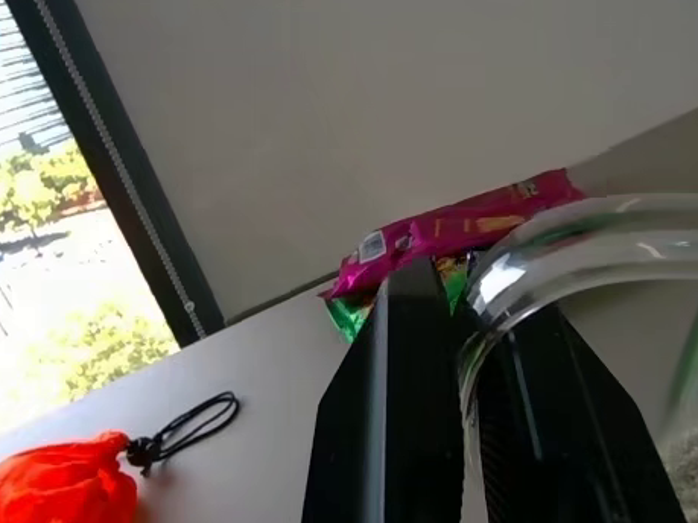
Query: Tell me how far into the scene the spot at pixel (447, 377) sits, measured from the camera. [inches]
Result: 2.6 inches
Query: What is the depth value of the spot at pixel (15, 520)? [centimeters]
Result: 26.6 centimeters
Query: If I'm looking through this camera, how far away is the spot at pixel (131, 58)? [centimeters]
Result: 55.6 centimeters
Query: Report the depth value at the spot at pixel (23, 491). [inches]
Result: 11.0 inches
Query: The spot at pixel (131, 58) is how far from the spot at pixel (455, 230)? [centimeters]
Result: 35.1 centimeters
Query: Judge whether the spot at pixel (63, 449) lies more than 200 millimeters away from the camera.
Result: Yes
